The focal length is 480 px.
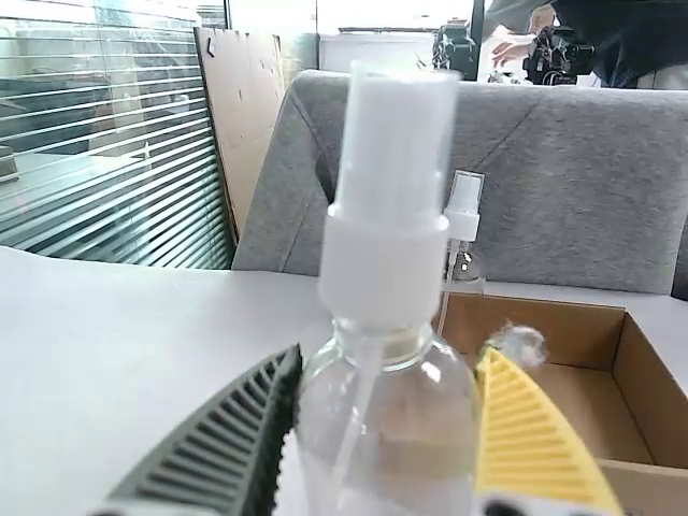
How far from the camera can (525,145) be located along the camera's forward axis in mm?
393

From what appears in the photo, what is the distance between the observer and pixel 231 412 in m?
0.094

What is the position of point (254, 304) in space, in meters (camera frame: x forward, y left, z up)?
(0.429, 0.081, -0.040)

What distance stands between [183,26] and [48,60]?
339mm

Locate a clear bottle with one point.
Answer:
(381, 430)

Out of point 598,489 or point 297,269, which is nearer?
point 598,489

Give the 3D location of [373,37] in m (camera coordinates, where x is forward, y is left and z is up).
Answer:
(1.882, -0.107, 0.862)

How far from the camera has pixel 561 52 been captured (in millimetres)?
1121

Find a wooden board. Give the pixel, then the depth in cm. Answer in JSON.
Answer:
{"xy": [242, 118], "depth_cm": 113.7}

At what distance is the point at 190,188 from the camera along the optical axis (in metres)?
1.049

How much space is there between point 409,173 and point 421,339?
0.036m

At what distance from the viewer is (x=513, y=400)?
0.330 feet

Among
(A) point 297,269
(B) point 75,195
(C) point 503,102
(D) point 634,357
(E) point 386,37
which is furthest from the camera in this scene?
(E) point 386,37

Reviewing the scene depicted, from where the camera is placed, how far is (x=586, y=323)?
34.1 cm

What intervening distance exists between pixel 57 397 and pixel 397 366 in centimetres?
31.1

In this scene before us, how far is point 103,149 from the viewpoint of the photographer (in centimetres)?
80.8

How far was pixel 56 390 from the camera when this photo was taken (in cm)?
32.9

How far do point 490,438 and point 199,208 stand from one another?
1068 mm

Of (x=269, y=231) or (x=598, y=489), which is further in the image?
(x=269, y=231)
